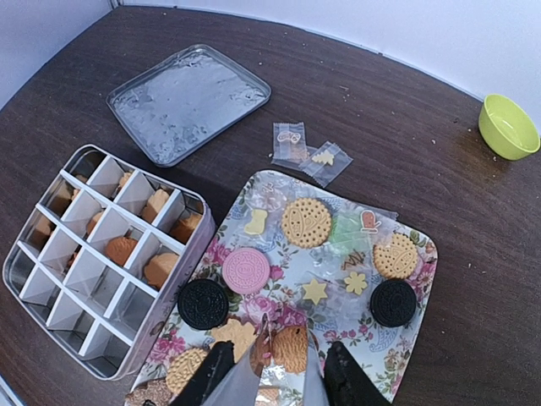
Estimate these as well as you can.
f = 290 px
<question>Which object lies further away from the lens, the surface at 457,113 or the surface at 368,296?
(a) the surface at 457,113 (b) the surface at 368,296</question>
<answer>(a)</answer>
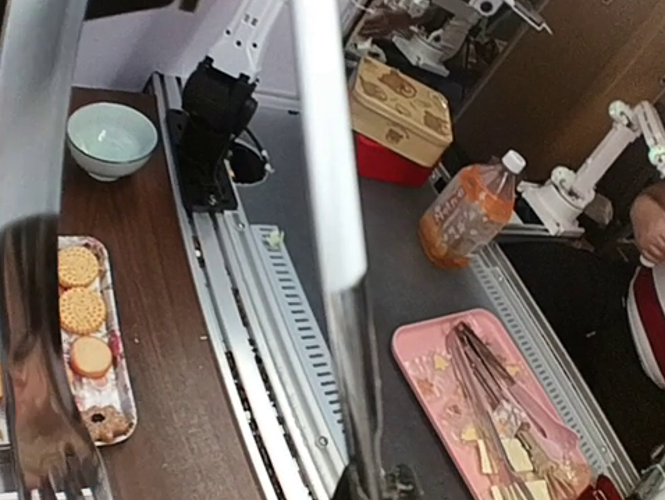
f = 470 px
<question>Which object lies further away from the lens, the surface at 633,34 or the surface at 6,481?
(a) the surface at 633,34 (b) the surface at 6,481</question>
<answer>(a)</answer>
